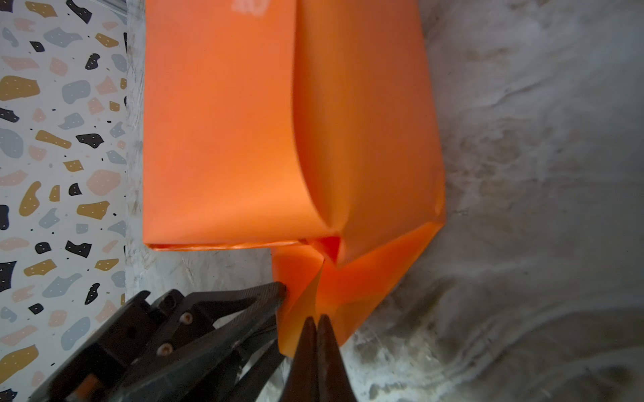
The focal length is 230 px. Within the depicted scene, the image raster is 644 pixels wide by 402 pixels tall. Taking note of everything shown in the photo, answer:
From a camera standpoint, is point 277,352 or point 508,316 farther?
point 277,352

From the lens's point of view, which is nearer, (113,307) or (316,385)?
(316,385)

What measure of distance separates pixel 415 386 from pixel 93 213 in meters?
0.703

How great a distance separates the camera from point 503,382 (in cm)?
8.6

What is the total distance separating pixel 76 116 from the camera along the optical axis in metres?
0.503

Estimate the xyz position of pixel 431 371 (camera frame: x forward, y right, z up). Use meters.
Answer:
(0.102, 0.052, -0.073)

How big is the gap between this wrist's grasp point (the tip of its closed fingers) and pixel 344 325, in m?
0.016

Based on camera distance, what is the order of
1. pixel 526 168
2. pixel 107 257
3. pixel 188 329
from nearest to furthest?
pixel 526 168, pixel 188 329, pixel 107 257

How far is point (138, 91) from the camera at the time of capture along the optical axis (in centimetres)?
44.3

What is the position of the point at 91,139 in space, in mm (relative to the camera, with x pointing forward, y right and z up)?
(521, -523, 130)

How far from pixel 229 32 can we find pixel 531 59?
0.345 feet

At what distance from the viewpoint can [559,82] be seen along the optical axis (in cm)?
7.8

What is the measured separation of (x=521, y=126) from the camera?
8.4 centimetres

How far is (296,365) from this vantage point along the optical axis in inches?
2.69

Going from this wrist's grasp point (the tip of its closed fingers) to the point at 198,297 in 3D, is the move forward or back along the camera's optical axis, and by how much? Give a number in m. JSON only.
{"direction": "forward", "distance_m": 0.048}

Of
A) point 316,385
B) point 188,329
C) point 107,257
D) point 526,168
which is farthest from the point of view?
point 107,257

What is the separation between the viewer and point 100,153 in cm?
53.1

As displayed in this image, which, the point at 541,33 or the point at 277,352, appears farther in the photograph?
the point at 277,352

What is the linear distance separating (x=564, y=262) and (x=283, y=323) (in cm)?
11.7

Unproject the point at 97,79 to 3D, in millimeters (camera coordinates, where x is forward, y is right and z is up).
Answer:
(527, -517, 263)

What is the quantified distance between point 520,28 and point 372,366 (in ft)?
0.508

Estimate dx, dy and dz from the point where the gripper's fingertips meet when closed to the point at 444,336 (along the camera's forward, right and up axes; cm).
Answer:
(0.4, 5.5, -0.5)

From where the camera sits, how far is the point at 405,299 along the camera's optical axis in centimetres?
11.0

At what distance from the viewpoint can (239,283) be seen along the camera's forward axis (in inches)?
8.02

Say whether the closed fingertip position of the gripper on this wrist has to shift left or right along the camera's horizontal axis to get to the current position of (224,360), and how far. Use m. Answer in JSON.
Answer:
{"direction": "left", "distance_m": 0.053}

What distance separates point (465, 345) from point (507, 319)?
0.065 ft

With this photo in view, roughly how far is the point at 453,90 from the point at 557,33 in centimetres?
3.3
